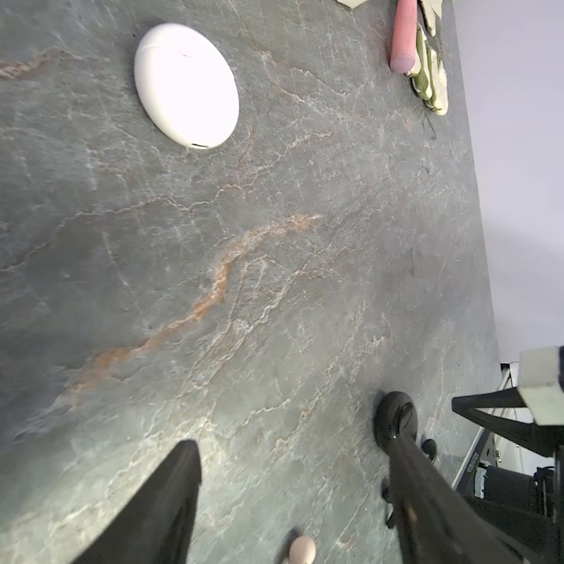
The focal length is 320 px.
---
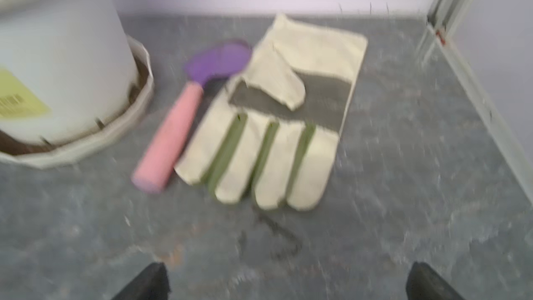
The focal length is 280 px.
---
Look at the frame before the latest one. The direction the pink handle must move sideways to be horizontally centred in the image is left.
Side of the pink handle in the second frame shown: left.
